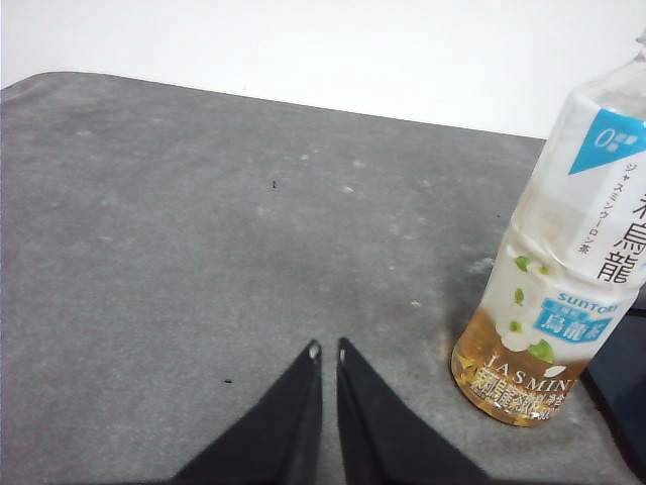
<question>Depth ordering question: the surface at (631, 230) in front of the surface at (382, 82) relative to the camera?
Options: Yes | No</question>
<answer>Yes</answer>
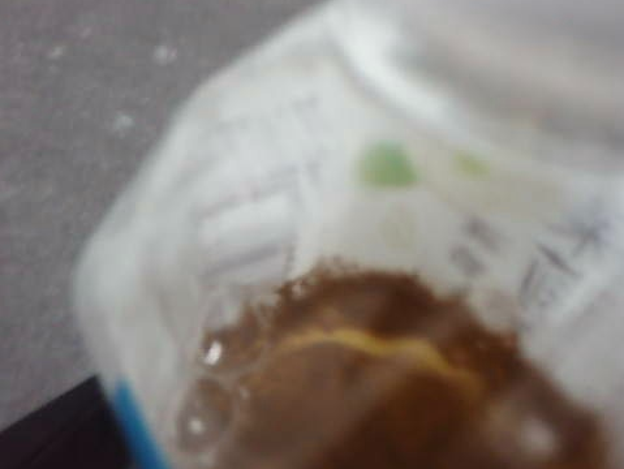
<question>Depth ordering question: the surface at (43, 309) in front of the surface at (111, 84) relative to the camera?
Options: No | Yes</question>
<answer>Yes</answer>
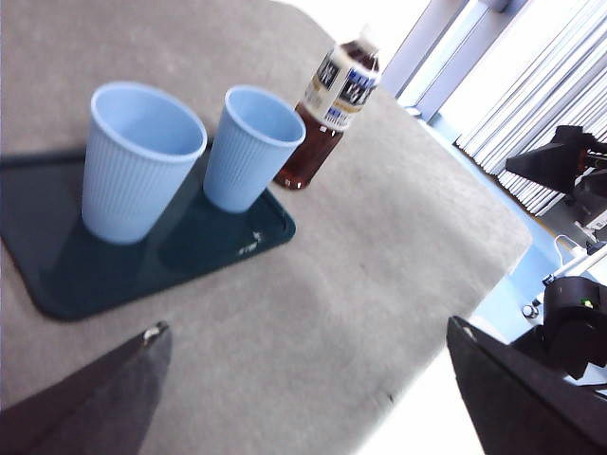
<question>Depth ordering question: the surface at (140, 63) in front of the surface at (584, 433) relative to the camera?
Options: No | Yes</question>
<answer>No</answer>
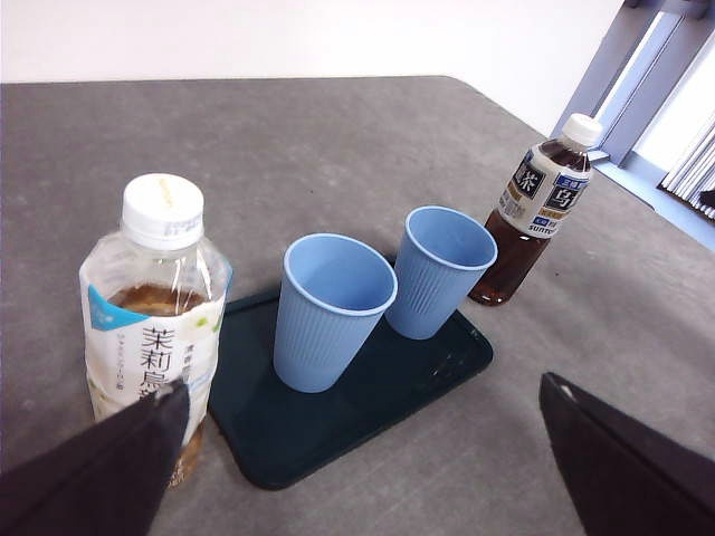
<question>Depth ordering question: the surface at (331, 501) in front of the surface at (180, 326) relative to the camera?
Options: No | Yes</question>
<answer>No</answer>
